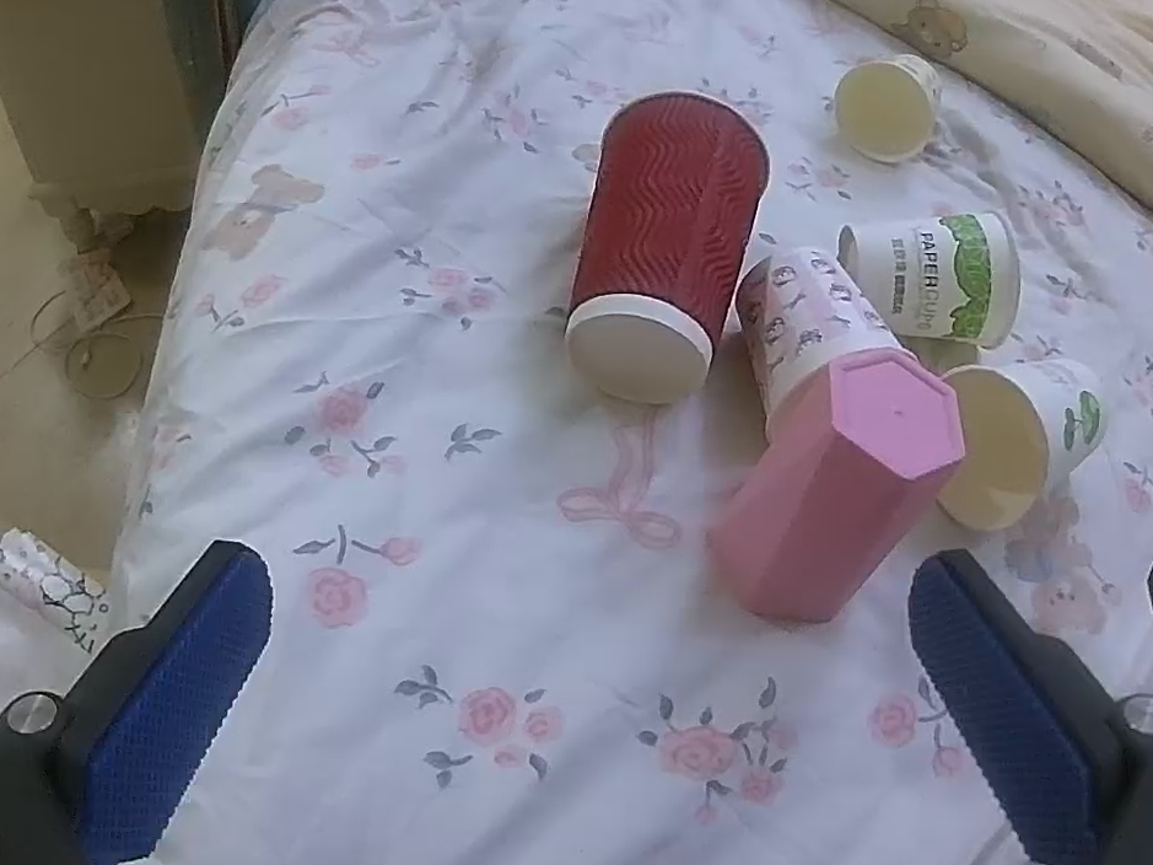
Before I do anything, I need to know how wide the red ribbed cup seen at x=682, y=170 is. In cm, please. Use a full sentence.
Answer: The red ribbed cup seen at x=682, y=170 measures 6.7 cm across.
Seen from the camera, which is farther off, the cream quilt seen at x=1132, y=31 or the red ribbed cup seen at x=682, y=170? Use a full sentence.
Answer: Of the two, the cream quilt seen at x=1132, y=31 and the red ribbed cup seen at x=682, y=170, the farther is the cream quilt.
